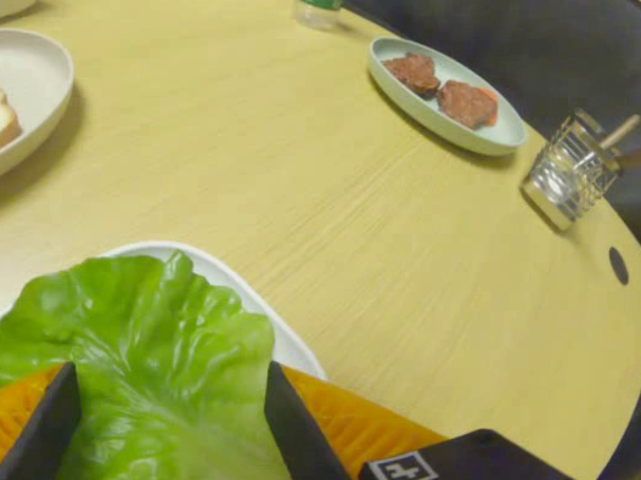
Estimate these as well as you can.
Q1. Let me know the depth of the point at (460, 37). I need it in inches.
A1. approx. 22.6 in

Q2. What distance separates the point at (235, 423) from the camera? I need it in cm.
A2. approx. 14.0 cm

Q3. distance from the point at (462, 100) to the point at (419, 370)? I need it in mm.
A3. approx. 353 mm

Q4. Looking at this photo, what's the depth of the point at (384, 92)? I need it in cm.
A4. approx. 40.0 cm

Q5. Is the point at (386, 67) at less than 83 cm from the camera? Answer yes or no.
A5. yes

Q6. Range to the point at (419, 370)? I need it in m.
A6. approx. 0.218 m

